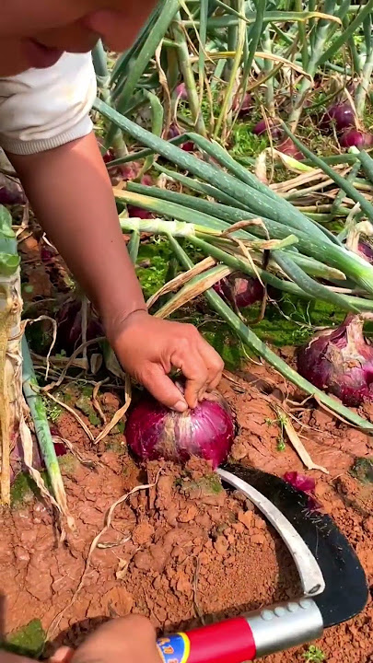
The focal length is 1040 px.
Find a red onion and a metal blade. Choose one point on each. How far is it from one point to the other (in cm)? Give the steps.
Red onion: pixel (180, 431), depth ≈ 92.8 cm
Metal blade: pixel (319, 543), depth ≈ 85.8 cm
Gap in the image plane ≈ 14.3 cm
Depth gap = 92.8 - 85.8 = 7.0 cm
Total distance = sqrt(gap in the image plane^2 + depth gap^2) = sqrt(14.3^2 + 7.0^2) = 15.9 cm
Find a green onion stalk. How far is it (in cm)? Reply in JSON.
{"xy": [42, 437], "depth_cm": 90.1}
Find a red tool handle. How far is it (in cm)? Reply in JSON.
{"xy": [246, 635], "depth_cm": 76.3}
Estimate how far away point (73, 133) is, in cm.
90.0
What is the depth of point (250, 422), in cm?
99.2
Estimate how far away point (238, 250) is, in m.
0.99
